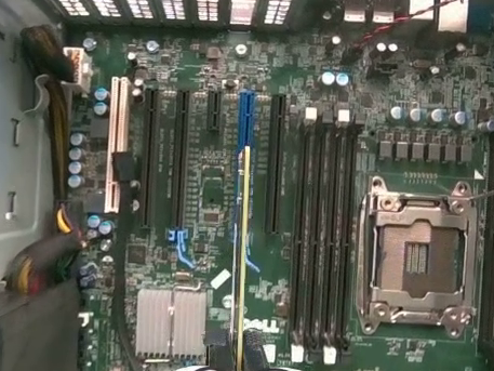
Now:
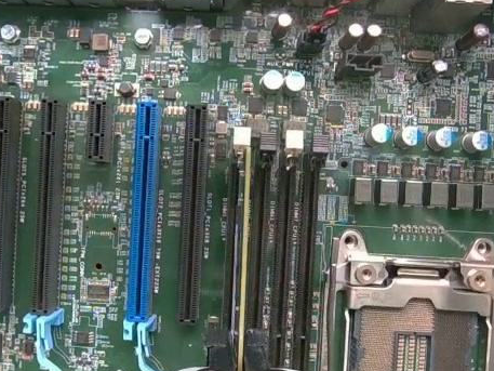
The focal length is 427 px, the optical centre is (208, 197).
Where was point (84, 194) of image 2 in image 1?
[202, 152]
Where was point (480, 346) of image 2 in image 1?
[460, 251]
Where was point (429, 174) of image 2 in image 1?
[427, 140]
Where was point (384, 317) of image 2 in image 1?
[399, 231]
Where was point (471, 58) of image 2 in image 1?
[455, 65]
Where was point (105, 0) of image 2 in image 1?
[217, 25]
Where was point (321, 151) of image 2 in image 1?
[361, 123]
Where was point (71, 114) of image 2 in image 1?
[193, 99]
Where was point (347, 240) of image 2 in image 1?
[374, 183]
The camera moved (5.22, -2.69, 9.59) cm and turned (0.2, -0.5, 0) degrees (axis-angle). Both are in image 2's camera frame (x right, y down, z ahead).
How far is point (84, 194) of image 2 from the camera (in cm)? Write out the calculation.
Match in image 1: (202, 152)
Lens distortion: small
With the camera's turn undone = (202, 152) rotated by (-0.2, 0.5, 0) degrees = (206, 154)
Disparity in x = 206 - 84 = 122 px
Pixels from centre = 206 - 208 = -2 px
Depth = (focal length * move right - pixels from centre * move ahead) / disparity = (427 * 5.22 - (-2) * 9.59) / 122 = (2228.94 - (-19.18)) / 122 = 2248.12 / 122 = 18.4 cm
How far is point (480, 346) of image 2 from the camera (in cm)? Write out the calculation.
Match in image 1: (460, 251)
Lens distortion: small
With the camera's turn undone = (460, 251) rotated by (-0.2, 0.5, 0) degrees = (465, 253)
Disparity in y = 253 - 346 = -93 px
Pixels from centre = 253 - 197 = 56 px
Depth = (focal length * move down - pixels from centre * move ahead) / disparity = (427 * (-2.69) - 56 * 9.59) / (-93) = (-1148.63 - 537.04) / (-93) = -1685.67 / (-93) = 18.1 cm
